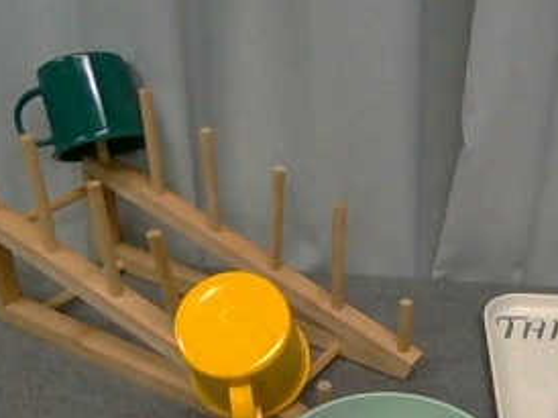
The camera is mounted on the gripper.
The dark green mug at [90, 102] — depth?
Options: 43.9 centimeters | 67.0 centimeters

67.0 centimeters

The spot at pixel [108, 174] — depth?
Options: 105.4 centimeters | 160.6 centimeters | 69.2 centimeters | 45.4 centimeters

69.2 centimeters

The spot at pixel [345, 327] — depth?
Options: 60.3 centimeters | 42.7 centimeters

60.3 centimeters

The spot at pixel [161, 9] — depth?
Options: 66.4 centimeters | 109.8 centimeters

66.4 centimeters

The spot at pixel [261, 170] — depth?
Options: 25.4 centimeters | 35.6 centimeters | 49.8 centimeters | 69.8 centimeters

69.8 centimeters

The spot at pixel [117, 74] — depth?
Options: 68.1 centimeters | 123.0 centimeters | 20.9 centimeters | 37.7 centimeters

68.1 centimeters

